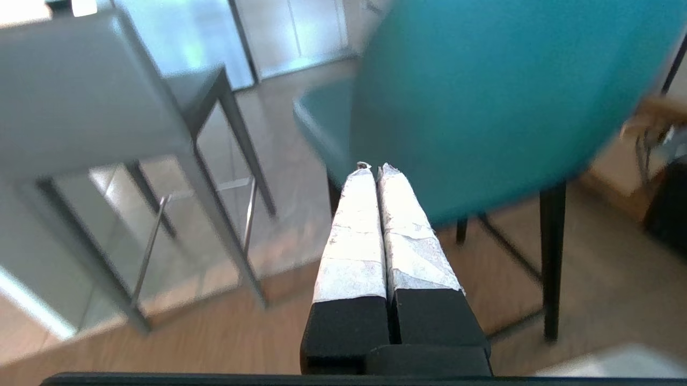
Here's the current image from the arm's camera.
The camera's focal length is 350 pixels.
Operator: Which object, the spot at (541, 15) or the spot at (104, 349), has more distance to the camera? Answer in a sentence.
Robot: Of the spot at (541, 15) and the spot at (104, 349), the one farther from the camera is the spot at (104, 349).
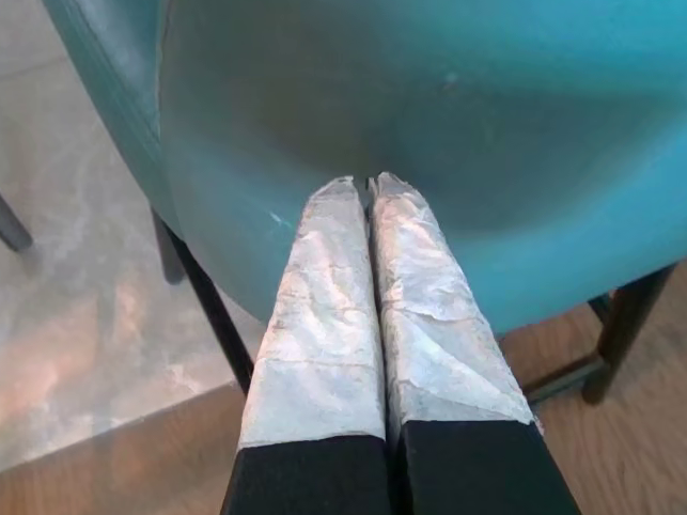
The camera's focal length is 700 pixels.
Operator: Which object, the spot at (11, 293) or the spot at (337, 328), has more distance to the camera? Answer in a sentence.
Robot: Of the spot at (11, 293) and the spot at (337, 328), the one farther from the camera is the spot at (11, 293).
